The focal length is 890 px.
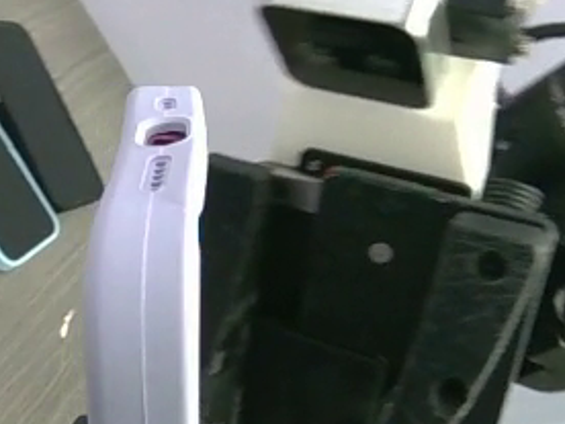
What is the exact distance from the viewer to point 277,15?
8.66 inches

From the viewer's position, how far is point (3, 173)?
0.587 metres

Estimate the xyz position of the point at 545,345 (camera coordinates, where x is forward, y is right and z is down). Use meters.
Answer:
(0.345, 0.097, 0.051)

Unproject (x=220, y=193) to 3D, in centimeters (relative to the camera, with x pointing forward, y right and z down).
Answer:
(24.3, -1.8, -0.5)

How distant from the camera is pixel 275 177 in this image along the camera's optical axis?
0.824 ft

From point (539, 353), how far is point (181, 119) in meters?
0.262

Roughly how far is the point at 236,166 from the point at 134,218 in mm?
150

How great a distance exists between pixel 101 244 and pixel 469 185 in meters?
0.168

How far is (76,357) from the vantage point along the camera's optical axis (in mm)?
591

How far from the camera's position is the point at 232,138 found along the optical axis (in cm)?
86.0

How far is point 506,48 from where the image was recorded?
225 millimetres

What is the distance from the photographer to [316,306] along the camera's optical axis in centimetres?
25.2

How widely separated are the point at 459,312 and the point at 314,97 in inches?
2.78

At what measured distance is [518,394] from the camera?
565 mm

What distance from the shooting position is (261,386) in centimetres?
26.3

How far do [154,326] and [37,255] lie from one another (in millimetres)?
535

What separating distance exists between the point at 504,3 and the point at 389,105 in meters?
0.038

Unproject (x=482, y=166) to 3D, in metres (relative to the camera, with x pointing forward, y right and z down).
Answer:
(0.255, 0.053, -0.011)
